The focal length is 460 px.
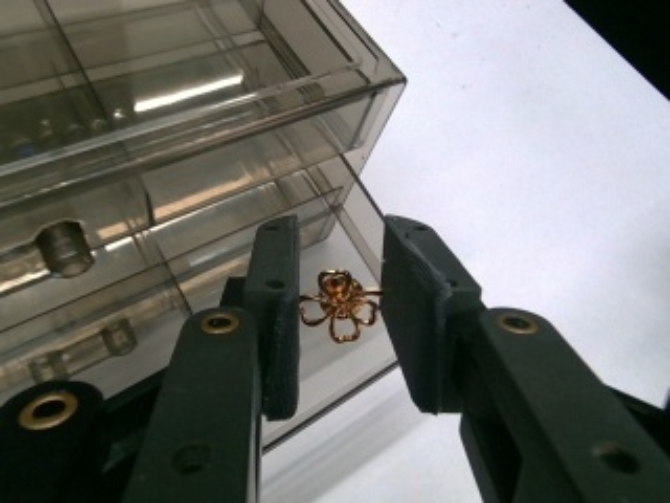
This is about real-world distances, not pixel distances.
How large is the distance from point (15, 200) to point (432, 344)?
9.0 centimetres

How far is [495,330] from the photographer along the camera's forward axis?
73mm

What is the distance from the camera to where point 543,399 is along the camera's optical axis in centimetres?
6.0

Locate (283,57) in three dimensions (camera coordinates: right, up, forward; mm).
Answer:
(-19, 73, 169)

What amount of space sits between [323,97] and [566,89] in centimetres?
27.8

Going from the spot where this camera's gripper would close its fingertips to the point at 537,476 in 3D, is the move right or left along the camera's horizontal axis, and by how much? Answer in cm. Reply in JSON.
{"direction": "right", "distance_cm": 2.1}

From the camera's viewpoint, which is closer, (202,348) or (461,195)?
(202,348)

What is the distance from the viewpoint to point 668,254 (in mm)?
284

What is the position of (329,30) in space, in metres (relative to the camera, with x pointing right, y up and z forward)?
(-0.002, 0.070, 0.143)

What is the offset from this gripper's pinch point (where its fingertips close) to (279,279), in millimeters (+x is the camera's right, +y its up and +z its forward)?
(-14, 2, -29)

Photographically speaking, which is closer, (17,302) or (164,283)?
(17,302)

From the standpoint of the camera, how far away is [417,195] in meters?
0.254

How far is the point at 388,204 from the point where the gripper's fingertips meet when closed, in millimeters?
138

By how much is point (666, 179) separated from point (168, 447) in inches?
14.43

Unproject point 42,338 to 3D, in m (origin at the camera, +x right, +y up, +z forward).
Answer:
(-0.093, -0.028, 0.139)

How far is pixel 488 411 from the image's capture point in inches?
2.92

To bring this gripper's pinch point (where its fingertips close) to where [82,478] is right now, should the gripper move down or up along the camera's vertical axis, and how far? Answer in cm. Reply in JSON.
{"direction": "down", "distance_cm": 2.1}

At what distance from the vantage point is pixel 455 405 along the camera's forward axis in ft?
0.283

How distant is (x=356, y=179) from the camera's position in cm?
16.7

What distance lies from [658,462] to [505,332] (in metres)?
0.025

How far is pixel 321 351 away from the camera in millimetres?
199

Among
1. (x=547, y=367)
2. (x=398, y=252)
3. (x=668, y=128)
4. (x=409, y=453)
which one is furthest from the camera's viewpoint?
(x=668, y=128)

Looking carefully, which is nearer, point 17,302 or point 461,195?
point 17,302

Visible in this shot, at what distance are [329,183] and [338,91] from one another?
1.65 inches

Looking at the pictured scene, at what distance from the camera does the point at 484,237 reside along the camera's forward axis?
25.2 centimetres

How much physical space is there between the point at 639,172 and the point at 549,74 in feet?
0.306

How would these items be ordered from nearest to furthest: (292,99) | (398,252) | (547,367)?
(547,367) < (398,252) < (292,99)
